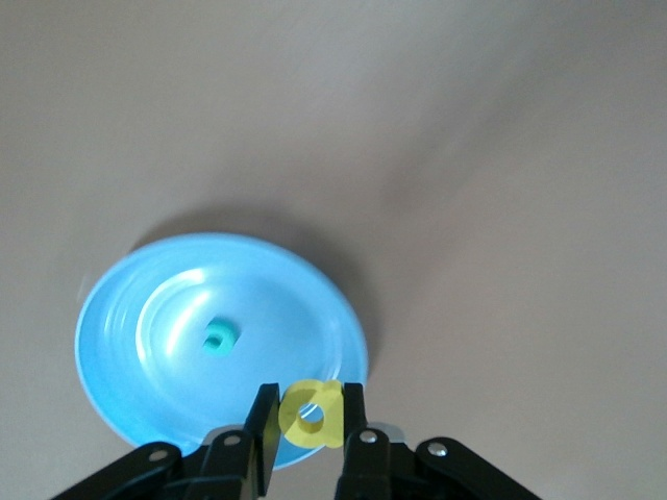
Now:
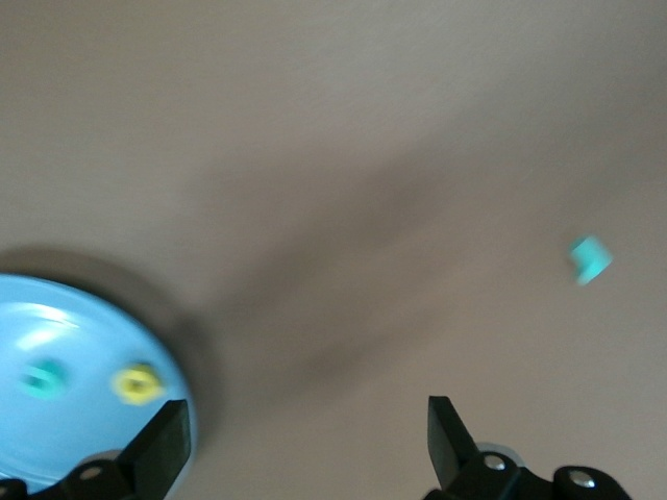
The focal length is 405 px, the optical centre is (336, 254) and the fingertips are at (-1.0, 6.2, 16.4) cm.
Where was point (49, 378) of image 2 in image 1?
[221, 333]
